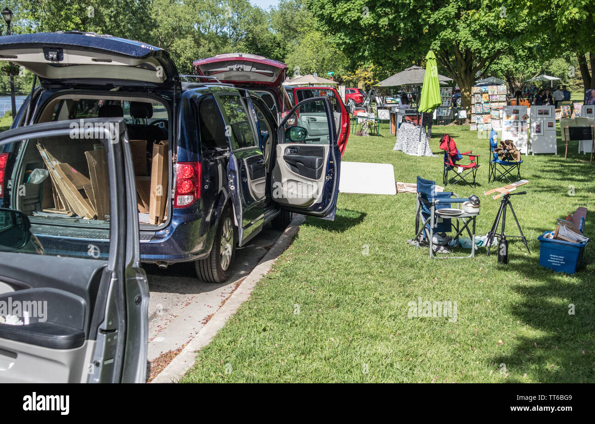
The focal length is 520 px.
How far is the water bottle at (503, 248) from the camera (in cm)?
635.5
